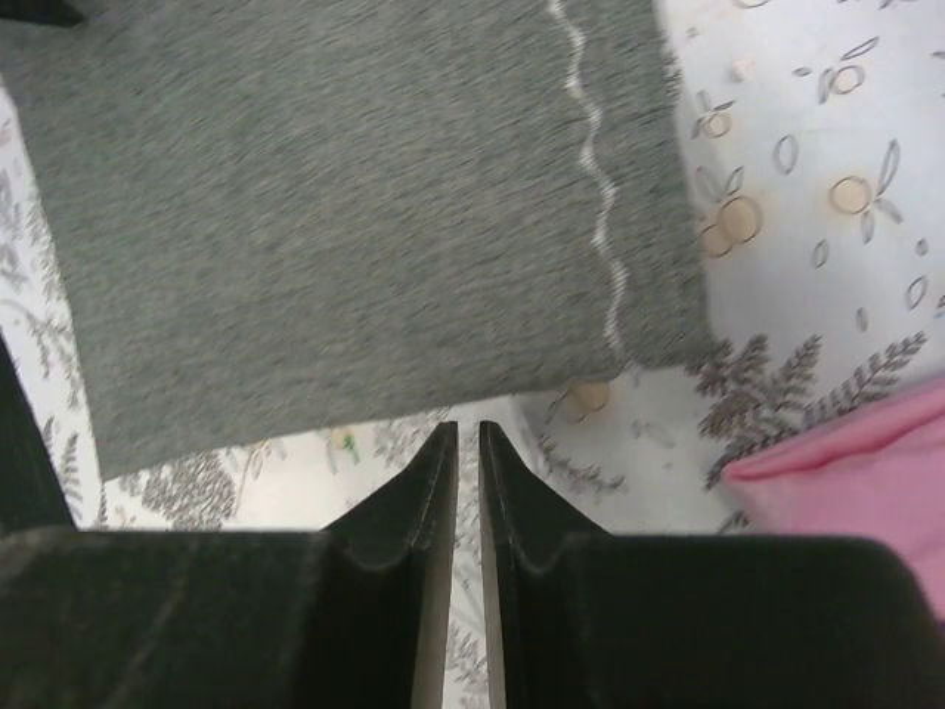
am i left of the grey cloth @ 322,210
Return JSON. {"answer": false}
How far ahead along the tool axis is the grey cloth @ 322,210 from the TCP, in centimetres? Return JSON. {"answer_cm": 8.3}
